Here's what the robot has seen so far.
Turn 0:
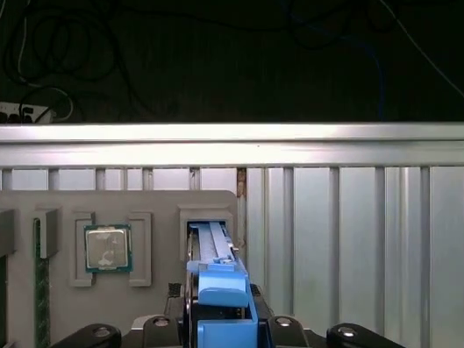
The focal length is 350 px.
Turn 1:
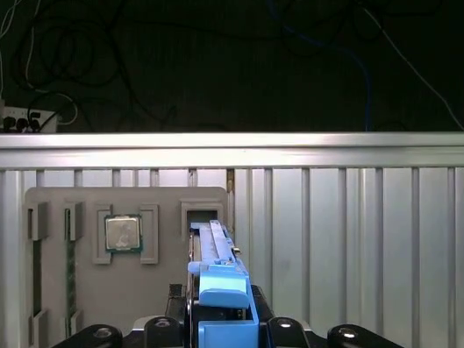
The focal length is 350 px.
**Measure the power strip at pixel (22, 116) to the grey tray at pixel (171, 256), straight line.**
40 inches

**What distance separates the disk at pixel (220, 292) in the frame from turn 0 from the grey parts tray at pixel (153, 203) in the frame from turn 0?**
6 inches

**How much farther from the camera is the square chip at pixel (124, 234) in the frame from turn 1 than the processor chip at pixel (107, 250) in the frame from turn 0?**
3 inches

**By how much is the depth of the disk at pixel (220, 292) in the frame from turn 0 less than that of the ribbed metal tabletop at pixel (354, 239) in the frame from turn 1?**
9 inches

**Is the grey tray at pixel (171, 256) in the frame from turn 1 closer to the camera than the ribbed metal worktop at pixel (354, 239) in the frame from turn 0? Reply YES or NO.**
NO

